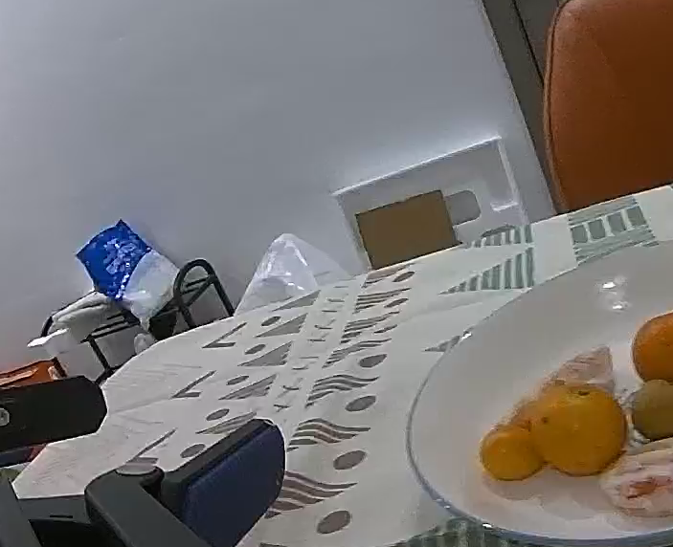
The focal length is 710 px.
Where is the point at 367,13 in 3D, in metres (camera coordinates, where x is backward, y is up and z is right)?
(-1.710, 0.648, 0.060)

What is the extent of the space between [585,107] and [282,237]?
1260mm

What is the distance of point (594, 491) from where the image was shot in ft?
0.86

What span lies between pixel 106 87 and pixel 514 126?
3.905 ft

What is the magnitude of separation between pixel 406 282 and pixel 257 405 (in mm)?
164

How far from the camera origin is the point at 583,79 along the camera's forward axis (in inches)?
27.31

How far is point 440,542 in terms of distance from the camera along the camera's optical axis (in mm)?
281

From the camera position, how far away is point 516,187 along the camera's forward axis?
1.76 m

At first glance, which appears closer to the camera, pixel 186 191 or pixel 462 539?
pixel 462 539

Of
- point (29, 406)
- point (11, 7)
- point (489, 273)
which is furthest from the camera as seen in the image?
point (11, 7)

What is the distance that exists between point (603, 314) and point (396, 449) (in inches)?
5.05

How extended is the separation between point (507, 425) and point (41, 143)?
2.19m

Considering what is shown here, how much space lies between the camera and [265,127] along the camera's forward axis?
1919 millimetres

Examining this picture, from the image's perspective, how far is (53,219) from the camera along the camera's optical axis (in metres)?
2.27

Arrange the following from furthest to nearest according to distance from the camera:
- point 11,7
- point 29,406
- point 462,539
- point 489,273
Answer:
point 11,7 > point 489,273 > point 462,539 > point 29,406

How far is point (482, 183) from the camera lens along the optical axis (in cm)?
177.3

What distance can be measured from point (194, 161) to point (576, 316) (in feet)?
5.87

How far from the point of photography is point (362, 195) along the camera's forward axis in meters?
1.86

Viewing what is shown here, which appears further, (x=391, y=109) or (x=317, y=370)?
(x=391, y=109)

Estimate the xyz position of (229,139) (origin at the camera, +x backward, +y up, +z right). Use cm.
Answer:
(-196.6, 37.0, -30.7)

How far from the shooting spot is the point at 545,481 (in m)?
0.28

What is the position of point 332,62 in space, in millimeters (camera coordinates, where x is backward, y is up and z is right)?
(-1790, 540, -22)

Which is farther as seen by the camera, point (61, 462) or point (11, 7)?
point (11, 7)
